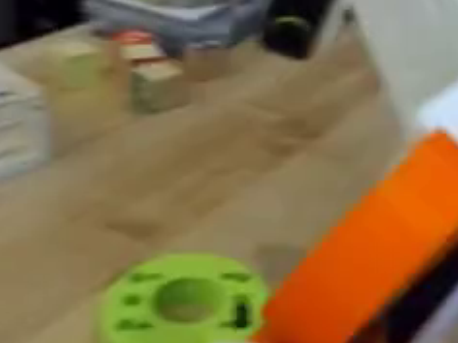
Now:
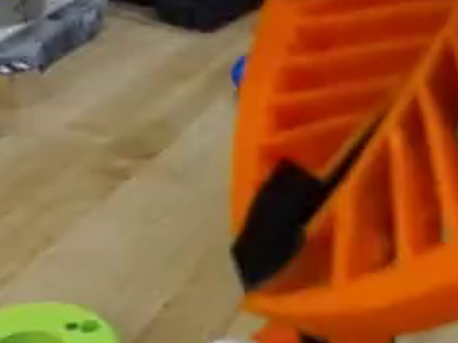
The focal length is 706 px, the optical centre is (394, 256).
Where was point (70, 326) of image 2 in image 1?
[228, 276]
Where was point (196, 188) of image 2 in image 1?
[353, 172]
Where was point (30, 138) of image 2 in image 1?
[211, 109]
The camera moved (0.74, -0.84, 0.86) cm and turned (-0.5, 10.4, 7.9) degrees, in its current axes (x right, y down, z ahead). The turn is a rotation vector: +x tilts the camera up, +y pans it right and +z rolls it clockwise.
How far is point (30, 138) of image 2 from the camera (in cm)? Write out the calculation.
In image 1: (211, 109)
Lens distortion: small
With the camera's turn undone = (211, 109) rotated by (0.5, -10.4, -7.9) degrees = (45, 130)
Shift in x = 45 − 30 = 15 px
Pixels from centre = 45 − 394 = -349 px
Depth = (focal length × move right − pixels from centre × move ahead) / shift = (706 × 0.74 − (-349) × 0.86) / 15 = (522.44 − (-300.14)) / 15 = 822.58 / 15 = 54.8 cm
